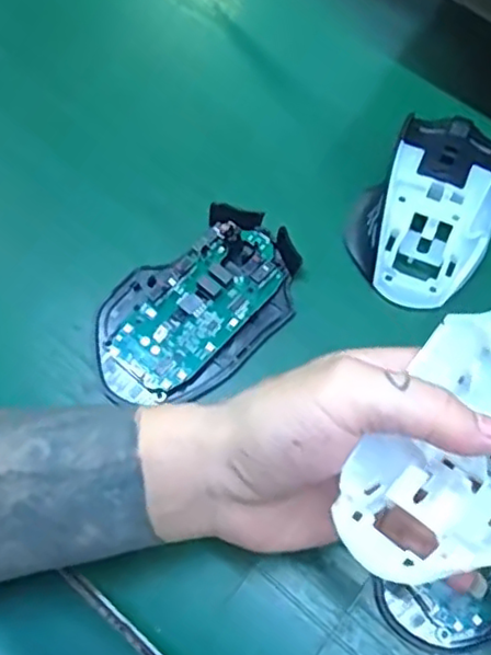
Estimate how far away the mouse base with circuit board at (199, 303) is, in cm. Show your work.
Endpoints: (104, 389), (289, 233)
Actual span ≈ 12.2 cm
Span in the image = √((289 − 104)² + (389 − 233)²) = 242 px
Focal length ≈ 690 px
Distance from the camera = focal length × actual span ÷ span in the image = 690 × 12.2 ÷ 242 = 34.8 cm
